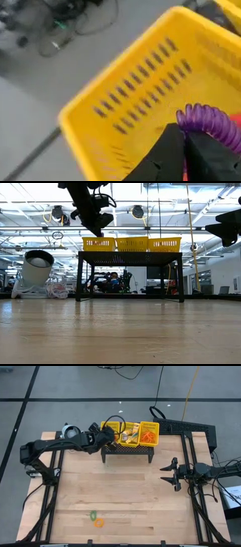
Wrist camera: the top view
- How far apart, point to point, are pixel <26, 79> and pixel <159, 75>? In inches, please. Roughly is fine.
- 91 in.
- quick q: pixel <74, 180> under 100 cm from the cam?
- No.
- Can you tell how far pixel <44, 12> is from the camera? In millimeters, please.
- 2787 mm.
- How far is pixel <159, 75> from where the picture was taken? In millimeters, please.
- 196 mm.
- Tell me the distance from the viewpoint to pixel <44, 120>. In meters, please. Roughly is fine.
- 1.97 m.
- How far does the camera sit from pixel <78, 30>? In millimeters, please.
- 2294 mm.
